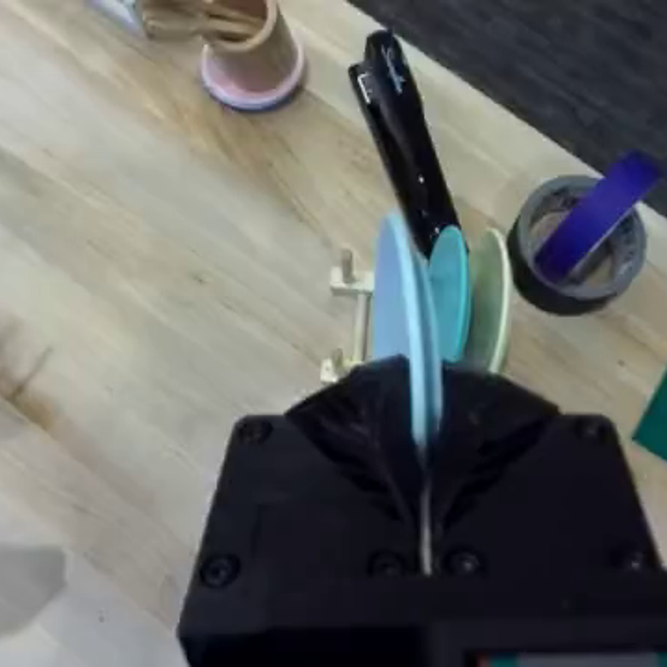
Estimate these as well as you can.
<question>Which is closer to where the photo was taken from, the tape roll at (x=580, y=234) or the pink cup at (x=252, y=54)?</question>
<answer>The tape roll</answer>
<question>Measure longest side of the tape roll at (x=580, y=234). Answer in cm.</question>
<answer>Approximately 9.5 centimeters</answer>
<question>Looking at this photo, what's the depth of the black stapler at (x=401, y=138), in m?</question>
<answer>Approximately 0.481 meters</answer>
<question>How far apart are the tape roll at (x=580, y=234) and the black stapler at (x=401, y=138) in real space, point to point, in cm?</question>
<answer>Approximately 15.4 centimeters</answer>
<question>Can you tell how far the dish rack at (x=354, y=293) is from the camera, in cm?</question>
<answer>Approximately 49.4 centimeters</answer>
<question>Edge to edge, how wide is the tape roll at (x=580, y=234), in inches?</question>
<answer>Approximately 1.1 inches</answer>
